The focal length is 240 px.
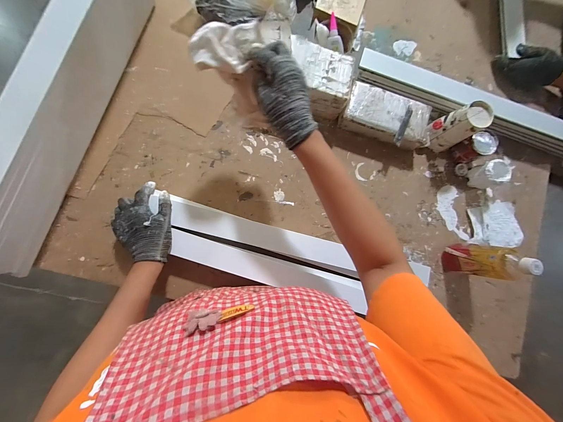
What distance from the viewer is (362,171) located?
2.008 ft

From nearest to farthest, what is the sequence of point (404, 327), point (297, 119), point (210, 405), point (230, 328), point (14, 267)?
point (210, 405), point (230, 328), point (404, 327), point (297, 119), point (14, 267)

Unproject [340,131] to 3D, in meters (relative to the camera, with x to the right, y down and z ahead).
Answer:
(0.152, -0.206, 0.624)

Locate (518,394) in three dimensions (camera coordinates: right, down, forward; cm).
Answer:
(18.3, 14.1, 18.6)

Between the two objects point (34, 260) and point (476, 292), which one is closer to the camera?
point (34, 260)

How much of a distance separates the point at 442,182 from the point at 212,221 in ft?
1.940

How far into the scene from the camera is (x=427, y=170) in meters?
0.631

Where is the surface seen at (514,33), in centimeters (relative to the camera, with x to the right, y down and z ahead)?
(62.1, -47.2, 64.0)

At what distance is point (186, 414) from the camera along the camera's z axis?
0.543ft

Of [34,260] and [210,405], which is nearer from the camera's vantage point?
[210,405]

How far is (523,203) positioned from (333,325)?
75.2cm

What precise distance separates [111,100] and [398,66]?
2.326 ft

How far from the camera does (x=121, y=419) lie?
0.163m

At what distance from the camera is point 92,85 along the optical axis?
1.510ft

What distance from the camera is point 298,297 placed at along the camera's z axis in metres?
0.266

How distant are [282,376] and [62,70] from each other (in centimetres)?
53.1

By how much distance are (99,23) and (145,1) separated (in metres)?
0.160

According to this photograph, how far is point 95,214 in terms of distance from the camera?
0.511 m

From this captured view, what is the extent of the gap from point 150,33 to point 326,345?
0.716 metres

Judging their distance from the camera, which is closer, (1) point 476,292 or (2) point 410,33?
(1) point 476,292

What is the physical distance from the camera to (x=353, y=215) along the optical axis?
34.7 centimetres

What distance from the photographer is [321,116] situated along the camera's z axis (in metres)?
0.610

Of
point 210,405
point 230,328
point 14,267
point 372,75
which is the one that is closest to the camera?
point 210,405
